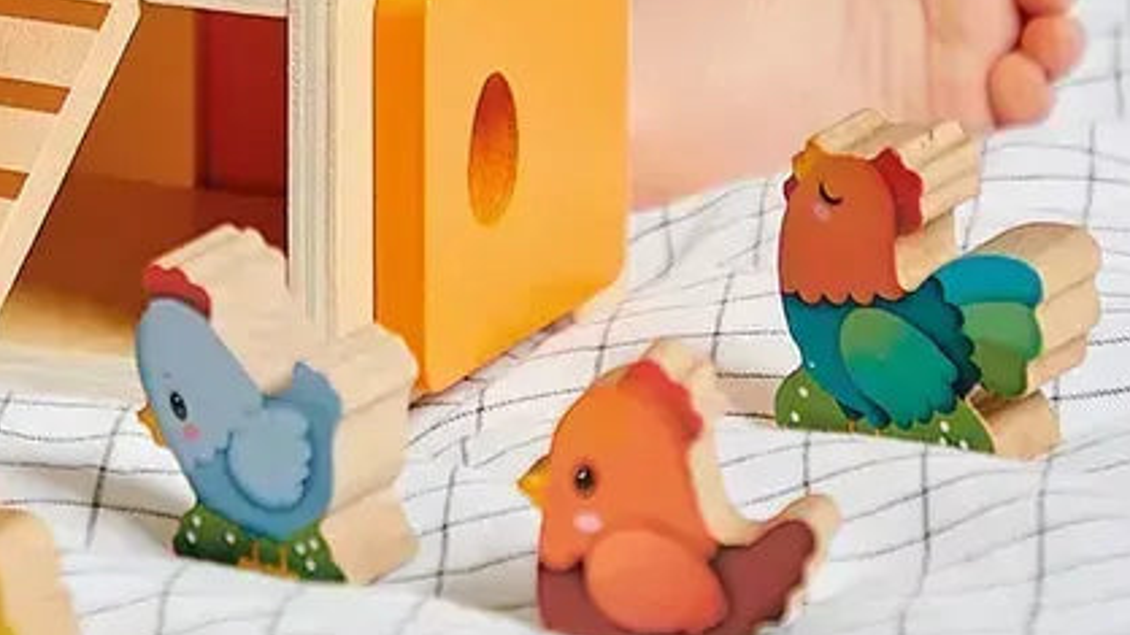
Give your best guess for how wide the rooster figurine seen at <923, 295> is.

Approximately 6.2 cm.

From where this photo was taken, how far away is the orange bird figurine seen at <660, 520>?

It's about 99.0 cm away.

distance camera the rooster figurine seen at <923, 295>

107.2 cm from the camera.

